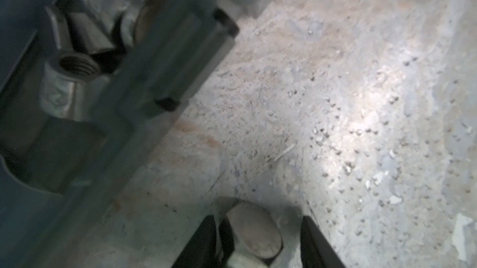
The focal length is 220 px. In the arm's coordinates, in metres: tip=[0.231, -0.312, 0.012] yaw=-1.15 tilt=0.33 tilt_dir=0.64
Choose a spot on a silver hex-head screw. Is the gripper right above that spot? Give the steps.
Silver hex-head screw: pixel (253, 233)
Where the gripper would land: (255, 226)
Error right in the image: about 0.000 m
Error up in the image: about 0.005 m, ignoring height (the point only appears below the landing spot because of the viewpoint)
Image right, in the arm's axes = (cos(yaw), sin(yaw)) = (cos(-1.15), sin(-1.15)) = (0.408, -0.913)
Image up, in the arm's axes = (-sin(yaw), cos(yaw)) = (0.913, 0.408)
Move = error right * image right + error up * image up = 0.000 * (0.408, -0.913) + 0.005 * (0.913, 0.408) = (0.005, 0.002) m
Target = tip + move = (0.231, -0.312) + (0.005, 0.002) = (0.236, -0.310) m
Distance to move = sqrt(0.005^2 + 0.002^2) = 0.005 m
Lined up (within 0.02 m)? 0.005 < 0.02, so yes
